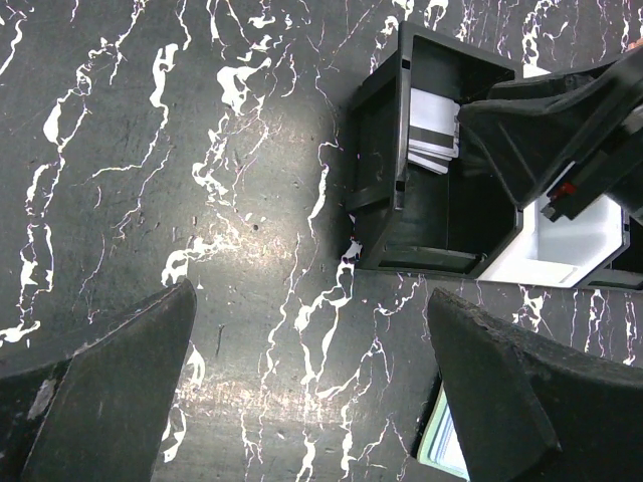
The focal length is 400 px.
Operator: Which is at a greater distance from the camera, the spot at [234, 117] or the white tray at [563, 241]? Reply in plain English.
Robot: The white tray at [563, 241] is further away.
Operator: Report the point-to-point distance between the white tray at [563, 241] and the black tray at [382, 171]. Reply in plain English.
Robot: Just about 21.6 cm.
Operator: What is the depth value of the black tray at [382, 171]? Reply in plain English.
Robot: 29.5 cm.
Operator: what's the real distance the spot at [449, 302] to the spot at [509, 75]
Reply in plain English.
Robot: Roughly 28.1 cm.
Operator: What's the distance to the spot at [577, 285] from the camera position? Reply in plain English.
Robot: 37.6 cm.
